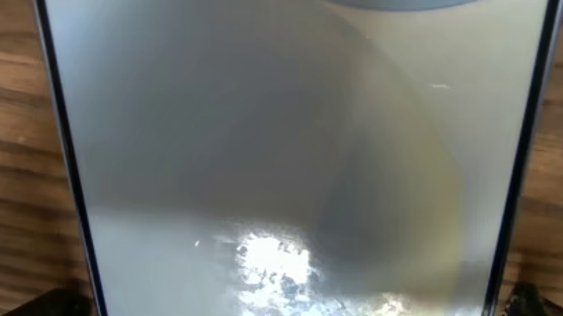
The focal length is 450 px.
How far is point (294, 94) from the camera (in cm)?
7.6
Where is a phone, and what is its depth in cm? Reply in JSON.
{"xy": [297, 49], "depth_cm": 7.3}
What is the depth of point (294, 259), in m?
0.088
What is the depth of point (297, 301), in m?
0.091
